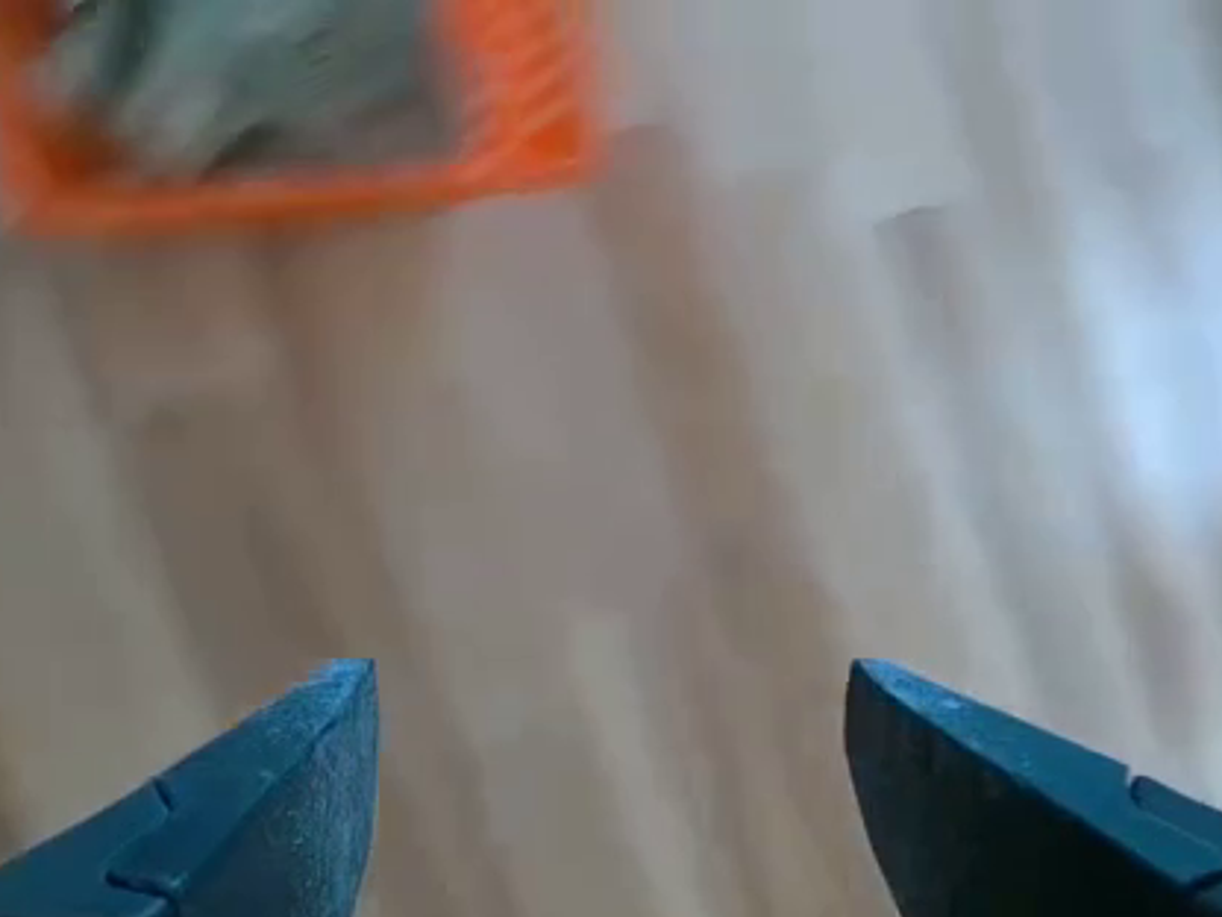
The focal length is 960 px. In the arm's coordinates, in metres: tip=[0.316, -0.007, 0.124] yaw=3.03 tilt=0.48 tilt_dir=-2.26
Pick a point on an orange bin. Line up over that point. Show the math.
Orange bin: pixel (536, 92)
Going straight down, the gripper lands at: (426, 626)
Offset right in the image ≈ 0.015 m
Offset up in the image ≈ 0.115 m
Image right, in the arm's axes = (cos(yaw), sin(yaw)) = (cos(3.03), sin(3.03)) = (-0.994, 0.111)
Image up, in the arm's axes = (-sin(yaw), cos(yaw)) = (-0.111, -0.994)
Move = offset right · image right + offset up · image up = 0.015 · (-0.994, 0.111) + 0.115 · (-0.111, -0.994) = (-0.028, -0.113) m
New position = tip + move = (0.316, -0.007) + (-0.028, -0.113) = (0.288, -0.120) m
Distance to move = √((-0.028)² + (-0.113)²) = 0.116 m
Lined up before moving (within 0.02 m)? 0.116 ≥ 0.02, so no
